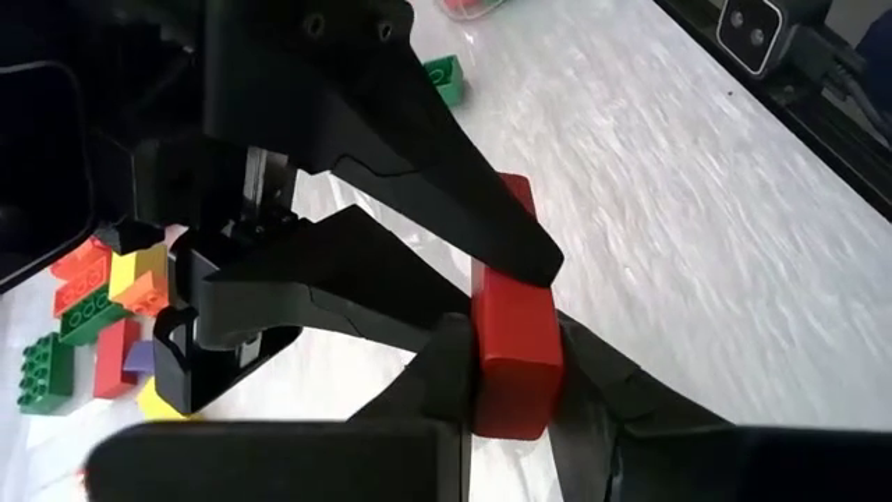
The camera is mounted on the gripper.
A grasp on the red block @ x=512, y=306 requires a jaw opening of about 0.6 inches.
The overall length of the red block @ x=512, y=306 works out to 1.2 inches.
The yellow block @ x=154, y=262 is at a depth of 15.6 inches.
